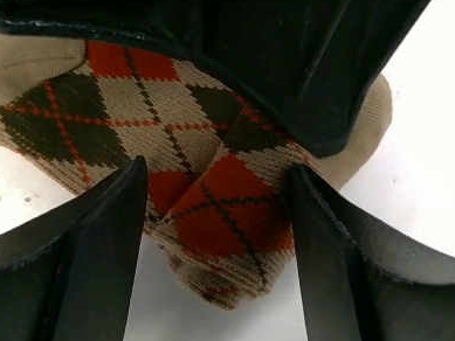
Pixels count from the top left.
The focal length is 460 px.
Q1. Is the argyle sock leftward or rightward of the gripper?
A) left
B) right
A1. A) left

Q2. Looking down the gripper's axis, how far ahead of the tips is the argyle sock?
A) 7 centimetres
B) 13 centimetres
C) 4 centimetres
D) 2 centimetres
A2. D) 2 centimetres

